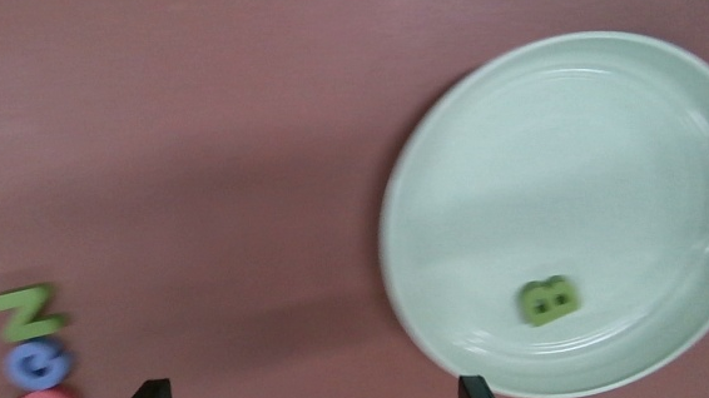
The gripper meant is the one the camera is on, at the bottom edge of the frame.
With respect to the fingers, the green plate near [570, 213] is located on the right.
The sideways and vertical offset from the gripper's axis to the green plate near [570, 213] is 136 mm to the right and 45 mm up.
